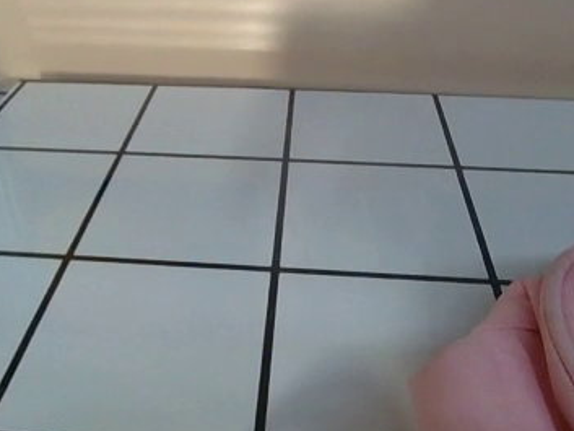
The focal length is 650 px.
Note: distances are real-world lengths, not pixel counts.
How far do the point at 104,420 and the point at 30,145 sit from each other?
221mm

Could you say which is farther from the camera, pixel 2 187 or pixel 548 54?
pixel 548 54

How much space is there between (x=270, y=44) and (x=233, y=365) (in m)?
0.29

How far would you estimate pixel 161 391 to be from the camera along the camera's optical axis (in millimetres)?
240

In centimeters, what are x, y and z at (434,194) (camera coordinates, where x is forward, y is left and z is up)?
(35.6, -8.0, 1.1)

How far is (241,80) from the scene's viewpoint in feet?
1.61

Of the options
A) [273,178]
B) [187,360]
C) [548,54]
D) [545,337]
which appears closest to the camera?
[545,337]

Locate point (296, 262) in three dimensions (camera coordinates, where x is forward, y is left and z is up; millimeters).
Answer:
(305, -4, -22)

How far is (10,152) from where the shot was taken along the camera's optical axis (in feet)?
1.26

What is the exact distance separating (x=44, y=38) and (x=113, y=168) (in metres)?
0.18

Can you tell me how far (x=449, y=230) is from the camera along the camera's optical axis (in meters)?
0.33

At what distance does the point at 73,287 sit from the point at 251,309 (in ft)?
0.27

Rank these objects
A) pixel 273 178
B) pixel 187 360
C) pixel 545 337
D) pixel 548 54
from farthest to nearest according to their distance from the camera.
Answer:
pixel 548 54 → pixel 273 178 → pixel 187 360 → pixel 545 337

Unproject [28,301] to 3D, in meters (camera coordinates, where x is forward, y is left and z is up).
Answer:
(0.277, 0.114, -0.038)

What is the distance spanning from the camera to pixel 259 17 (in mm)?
468

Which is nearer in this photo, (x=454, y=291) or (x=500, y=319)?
(x=500, y=319)

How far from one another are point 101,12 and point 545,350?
15.64 inches

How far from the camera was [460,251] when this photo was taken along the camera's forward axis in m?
0.32

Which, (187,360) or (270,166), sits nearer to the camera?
(187,360)

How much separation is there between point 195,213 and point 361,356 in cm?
12.3

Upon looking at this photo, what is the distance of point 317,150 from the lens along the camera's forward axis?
0.39 m

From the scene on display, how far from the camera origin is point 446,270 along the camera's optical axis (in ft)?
1.00

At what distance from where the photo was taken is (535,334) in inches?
8.51
